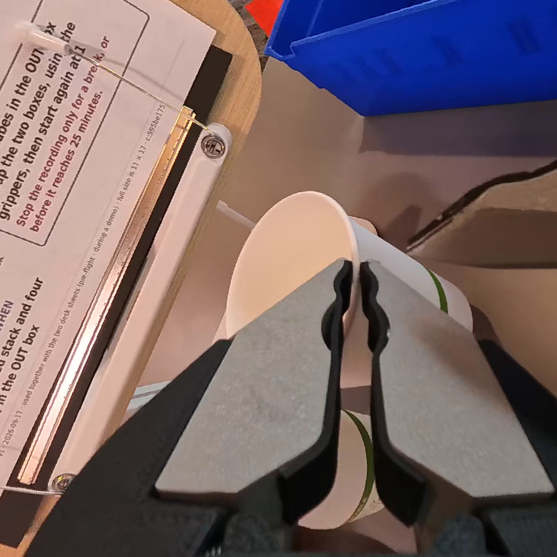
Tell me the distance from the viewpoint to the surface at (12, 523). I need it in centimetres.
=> 24.9
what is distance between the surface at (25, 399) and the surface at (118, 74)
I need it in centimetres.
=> 16.9
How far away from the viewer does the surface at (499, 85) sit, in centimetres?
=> 24.6
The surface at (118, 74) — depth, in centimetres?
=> 21.4
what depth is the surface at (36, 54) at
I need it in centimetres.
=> 22.5
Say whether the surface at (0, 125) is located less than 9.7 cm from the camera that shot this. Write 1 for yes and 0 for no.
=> 0
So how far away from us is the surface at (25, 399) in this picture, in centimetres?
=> 24.3
